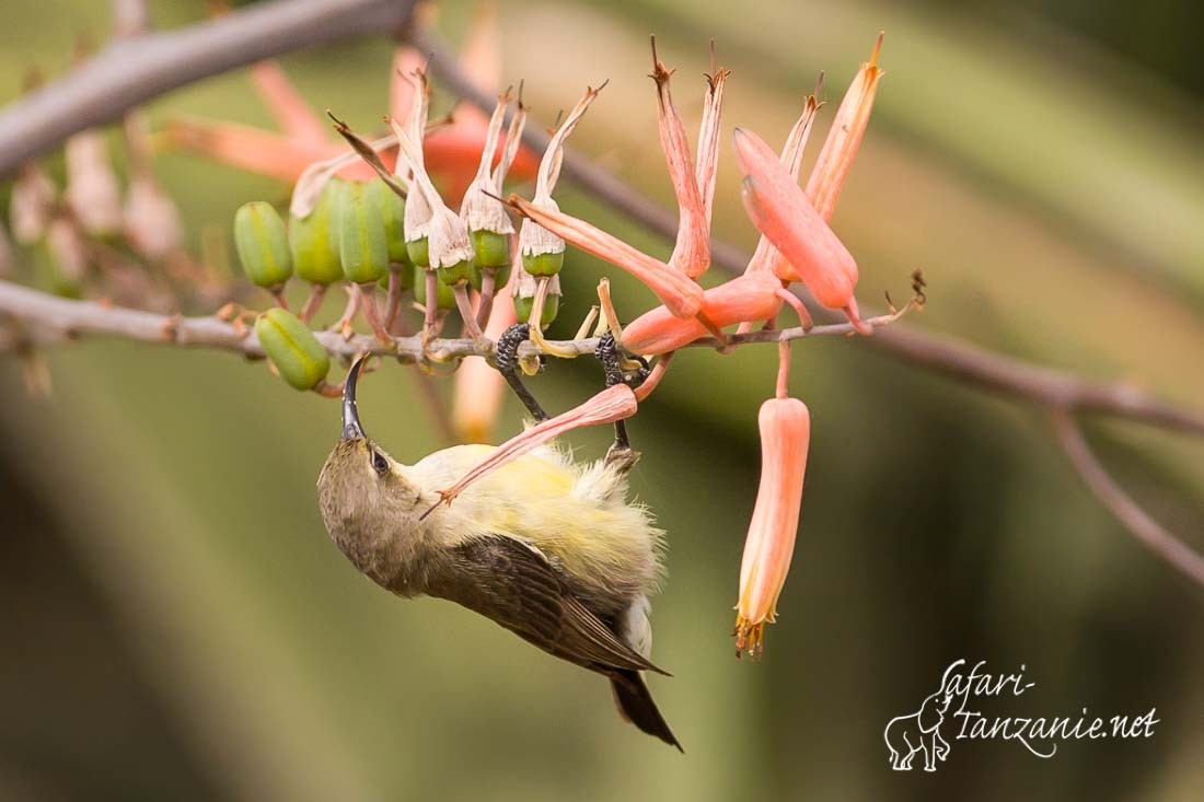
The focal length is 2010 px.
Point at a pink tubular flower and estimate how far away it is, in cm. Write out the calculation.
Pixel: (773, 518)
Edge pixels: (749, 655), (792, 399)
Span in pixels = √((792 − 749)² + (655 − 399)²) = 260 px
Actual span ≈ 4.1 cm
Depth = focal length × actual span / span in pixels = 2010 × 4.1 / 260 = 31.7 cm
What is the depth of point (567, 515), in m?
0.43
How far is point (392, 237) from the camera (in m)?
0.35
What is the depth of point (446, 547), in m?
0.44
